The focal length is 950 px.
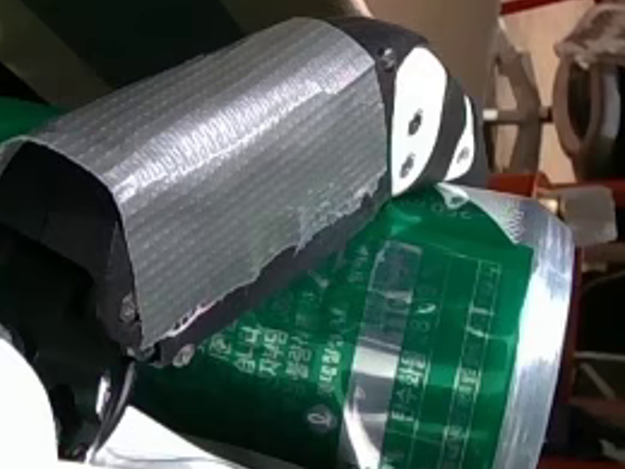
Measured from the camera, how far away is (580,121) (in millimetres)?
2235

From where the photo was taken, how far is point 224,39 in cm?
19.0

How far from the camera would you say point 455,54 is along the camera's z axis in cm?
25.3

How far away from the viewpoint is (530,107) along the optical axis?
8.332 feet

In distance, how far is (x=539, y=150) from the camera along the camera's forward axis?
2.57 metres

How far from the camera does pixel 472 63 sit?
0.25 m

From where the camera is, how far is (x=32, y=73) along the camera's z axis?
0.21 m

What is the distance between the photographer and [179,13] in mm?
183

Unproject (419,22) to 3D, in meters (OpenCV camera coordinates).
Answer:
(0.029, -0.059, 0.261)

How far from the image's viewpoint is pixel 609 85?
2.12 meters
